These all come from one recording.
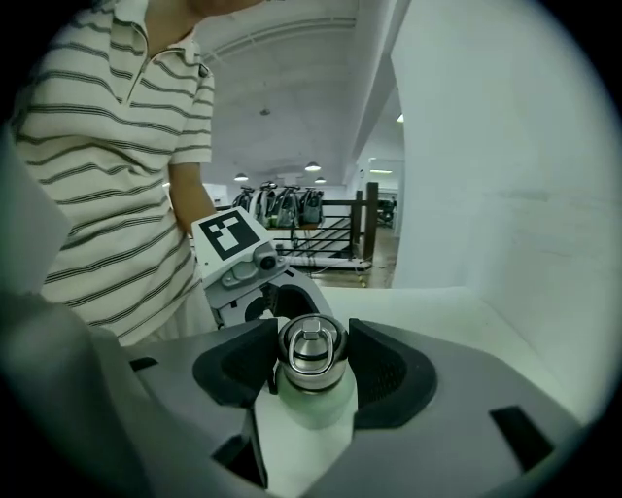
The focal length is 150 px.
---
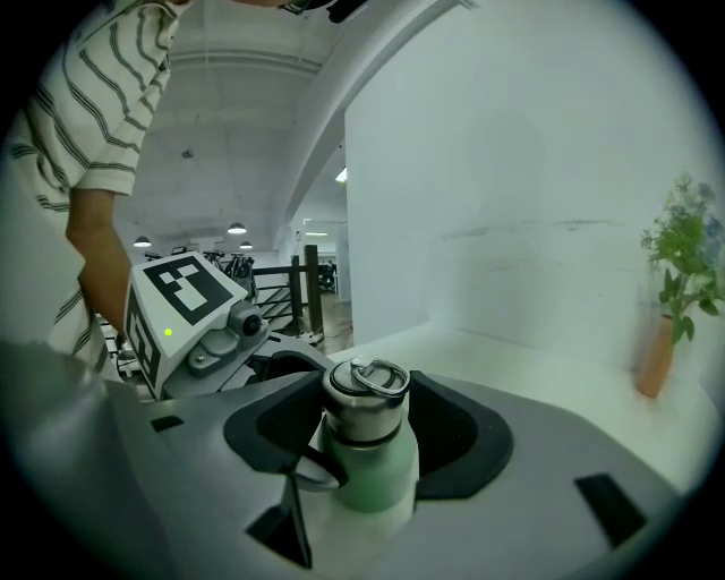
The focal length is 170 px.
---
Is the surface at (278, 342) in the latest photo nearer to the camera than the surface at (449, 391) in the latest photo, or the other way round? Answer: the surface at (449, 391) in the latest photo
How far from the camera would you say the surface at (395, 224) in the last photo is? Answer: 667mm
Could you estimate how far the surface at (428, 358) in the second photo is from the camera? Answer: 346mm
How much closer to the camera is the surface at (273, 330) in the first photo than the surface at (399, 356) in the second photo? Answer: 282mm
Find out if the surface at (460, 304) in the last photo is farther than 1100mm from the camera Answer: no
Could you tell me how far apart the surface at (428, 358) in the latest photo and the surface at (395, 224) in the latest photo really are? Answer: 526mm
